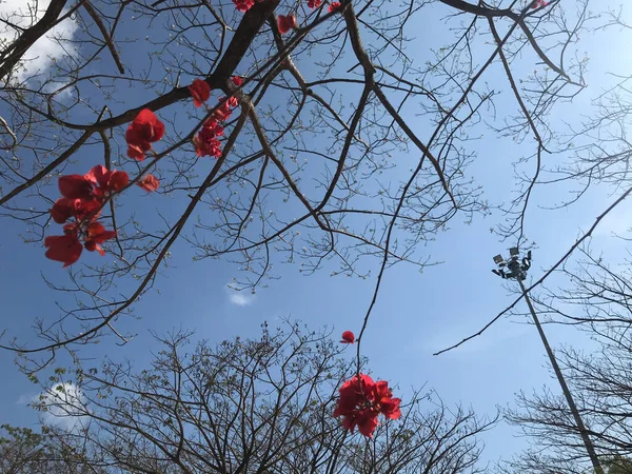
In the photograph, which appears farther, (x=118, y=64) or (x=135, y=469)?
(x=135, y=469)

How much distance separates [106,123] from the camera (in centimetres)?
244

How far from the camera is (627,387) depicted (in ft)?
19.5

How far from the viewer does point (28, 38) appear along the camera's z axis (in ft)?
7.15

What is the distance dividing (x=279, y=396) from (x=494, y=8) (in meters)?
4.47

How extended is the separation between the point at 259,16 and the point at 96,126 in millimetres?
1099

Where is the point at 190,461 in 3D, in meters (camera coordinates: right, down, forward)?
(-1.47, 2.63, 5.15)

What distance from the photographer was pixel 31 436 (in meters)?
5.12

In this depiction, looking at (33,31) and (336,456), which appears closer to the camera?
(33,31)

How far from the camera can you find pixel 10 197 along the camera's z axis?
228 cm

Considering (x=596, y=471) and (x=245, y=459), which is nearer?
(x=245, y=459)

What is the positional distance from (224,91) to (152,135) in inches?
63.1

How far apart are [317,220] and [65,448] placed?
425cm

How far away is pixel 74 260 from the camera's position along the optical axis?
37.6 inches

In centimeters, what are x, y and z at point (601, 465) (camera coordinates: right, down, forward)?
(403, 321, 620)

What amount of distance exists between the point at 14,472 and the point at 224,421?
4806 millimetres

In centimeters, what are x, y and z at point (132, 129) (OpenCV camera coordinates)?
(-38, -22, 92)

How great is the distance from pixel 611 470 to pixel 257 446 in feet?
20.2

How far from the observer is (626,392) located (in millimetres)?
6012

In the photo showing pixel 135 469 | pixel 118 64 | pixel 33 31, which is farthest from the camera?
pixel 135 469

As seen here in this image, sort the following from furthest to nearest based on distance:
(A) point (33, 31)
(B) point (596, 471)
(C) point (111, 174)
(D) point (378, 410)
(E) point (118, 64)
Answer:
(B) point (596, 471) → (E) point (118, 64) → (A) point (33, 31) → (D) point (378, 410) → (C) point (111, 174)

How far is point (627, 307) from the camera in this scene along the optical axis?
5352 mm

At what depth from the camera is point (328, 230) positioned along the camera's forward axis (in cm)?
312
